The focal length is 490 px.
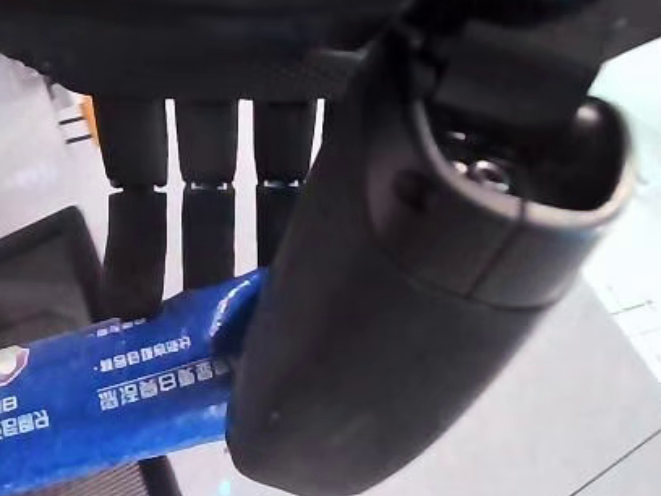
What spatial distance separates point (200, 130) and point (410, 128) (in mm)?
83

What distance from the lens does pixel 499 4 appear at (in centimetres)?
5.2

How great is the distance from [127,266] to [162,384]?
0.096ft

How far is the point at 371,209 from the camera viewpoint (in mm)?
57

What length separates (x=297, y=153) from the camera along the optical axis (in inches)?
4.82

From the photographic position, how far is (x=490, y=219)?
53mm

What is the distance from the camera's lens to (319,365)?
7.1cm

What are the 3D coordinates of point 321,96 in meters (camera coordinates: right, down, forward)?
(-0.002, -0.028, 0.090)

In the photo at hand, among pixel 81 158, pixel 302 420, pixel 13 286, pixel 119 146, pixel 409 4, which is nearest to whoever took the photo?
pixel 409 4

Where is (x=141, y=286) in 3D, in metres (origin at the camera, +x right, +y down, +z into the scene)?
(-0.045, 0.009, 0.113)

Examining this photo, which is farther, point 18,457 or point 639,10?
point 18,457

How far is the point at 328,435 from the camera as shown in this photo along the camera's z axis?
79mm

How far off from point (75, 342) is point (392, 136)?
3.74 inches

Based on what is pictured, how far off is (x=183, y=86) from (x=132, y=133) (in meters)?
0.04

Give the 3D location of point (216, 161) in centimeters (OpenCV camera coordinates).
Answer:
(-3.1, -2.3, 12.9)

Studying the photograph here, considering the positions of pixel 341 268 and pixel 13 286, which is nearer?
pixel 341 268

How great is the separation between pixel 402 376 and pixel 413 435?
14 millimetres

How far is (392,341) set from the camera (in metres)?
0.07

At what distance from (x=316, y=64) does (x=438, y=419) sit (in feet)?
0.18

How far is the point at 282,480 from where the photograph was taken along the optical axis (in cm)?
8.9

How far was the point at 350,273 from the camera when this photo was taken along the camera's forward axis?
0.06 metres

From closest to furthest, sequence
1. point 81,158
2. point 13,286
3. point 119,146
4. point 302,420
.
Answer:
point 302,420
point 119,146
point 13,286
point 81,158

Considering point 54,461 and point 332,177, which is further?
point 54,461
